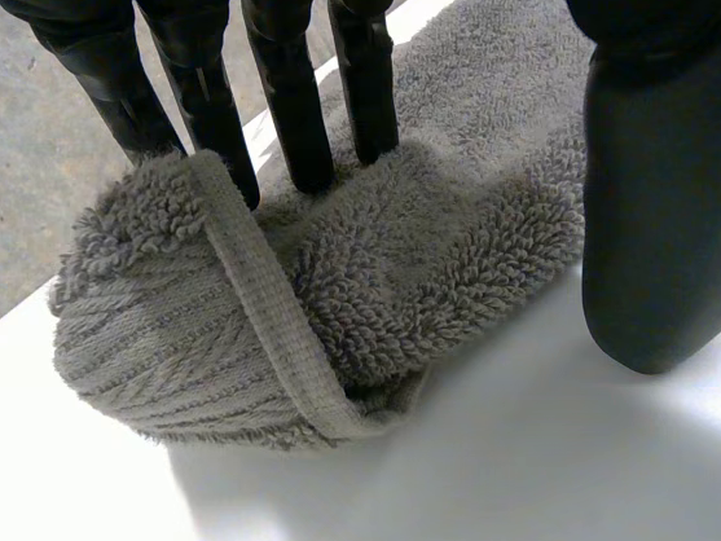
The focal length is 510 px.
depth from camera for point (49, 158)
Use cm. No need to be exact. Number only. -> 47
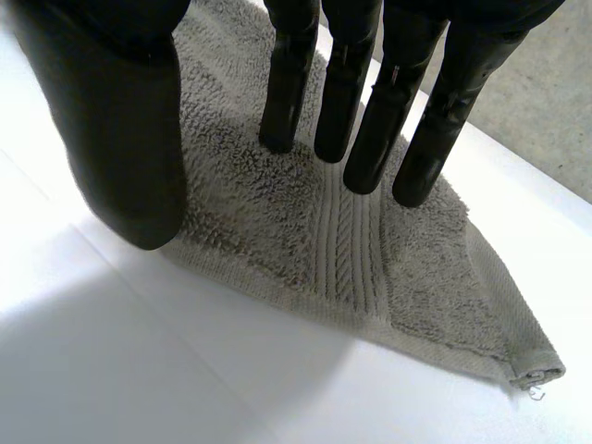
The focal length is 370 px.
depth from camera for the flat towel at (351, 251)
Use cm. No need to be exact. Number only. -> 15
